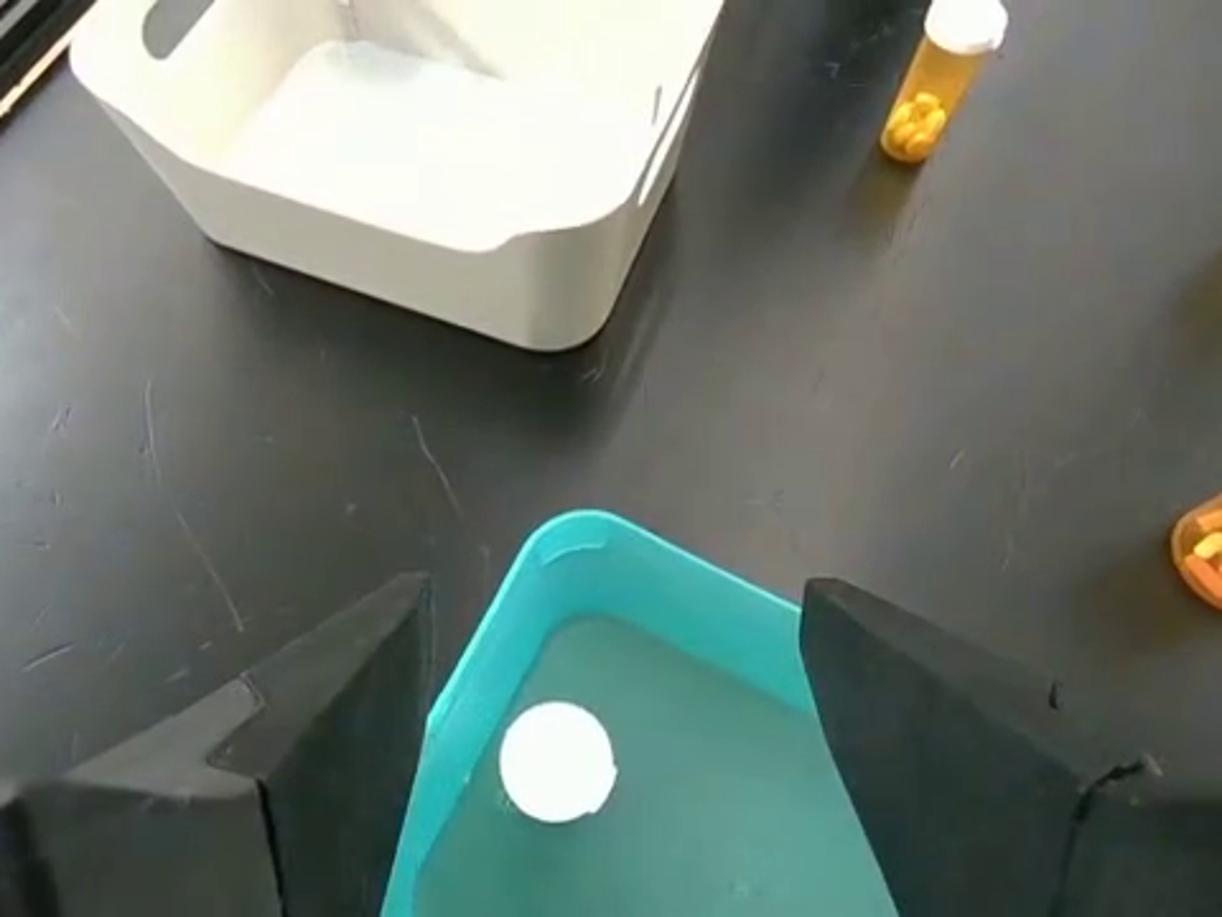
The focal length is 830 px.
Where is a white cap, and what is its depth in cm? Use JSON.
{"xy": [558, 773], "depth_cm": 20.5}
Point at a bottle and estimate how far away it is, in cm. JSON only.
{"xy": [927, 105], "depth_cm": 32.3}
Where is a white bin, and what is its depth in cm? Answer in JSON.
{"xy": [413, 143], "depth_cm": 35.4}
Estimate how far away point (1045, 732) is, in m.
0.065
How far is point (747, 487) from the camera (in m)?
0.298
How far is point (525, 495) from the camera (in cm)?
30.0
